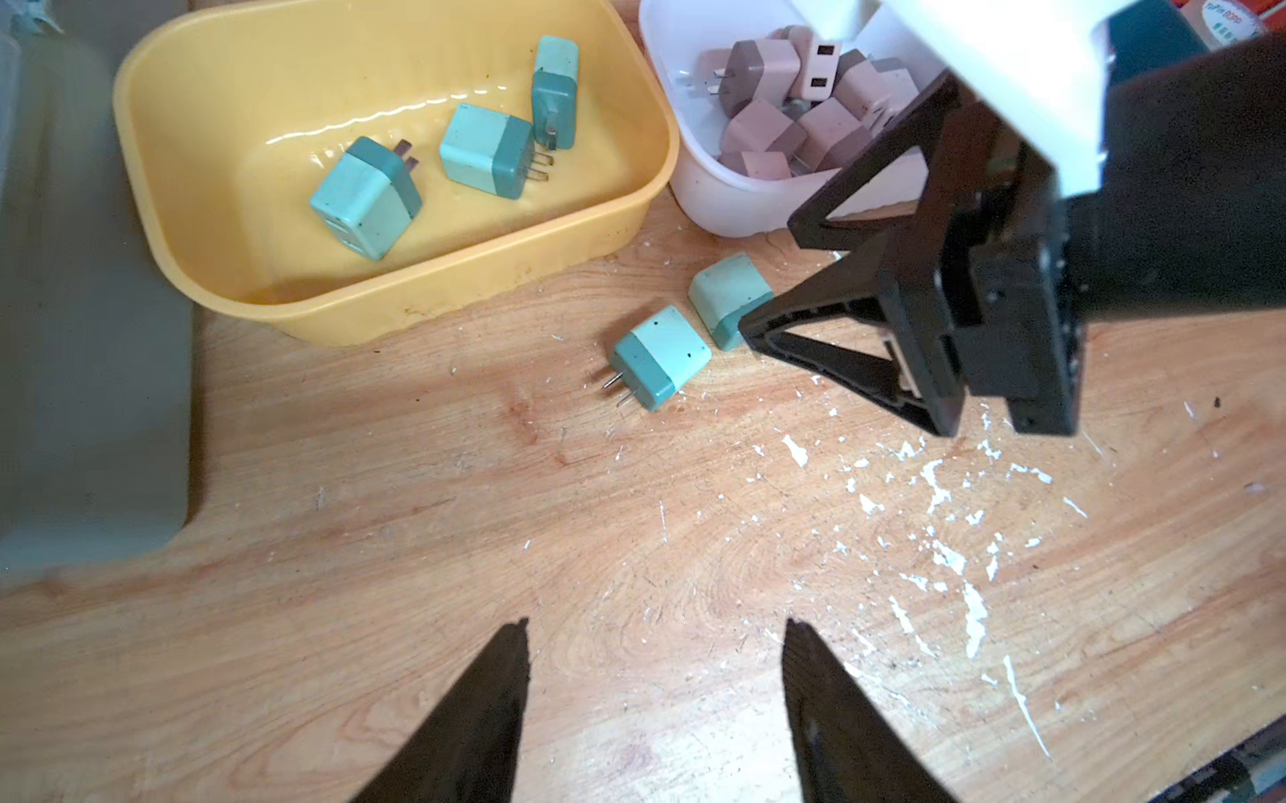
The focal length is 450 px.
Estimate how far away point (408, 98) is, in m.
0.290
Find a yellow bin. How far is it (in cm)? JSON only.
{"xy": [252, 87], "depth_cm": 24.5}
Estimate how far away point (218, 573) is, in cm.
21.0
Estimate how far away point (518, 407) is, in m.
0.257
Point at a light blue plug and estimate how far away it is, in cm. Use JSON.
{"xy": [730, 288], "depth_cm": 27.6}
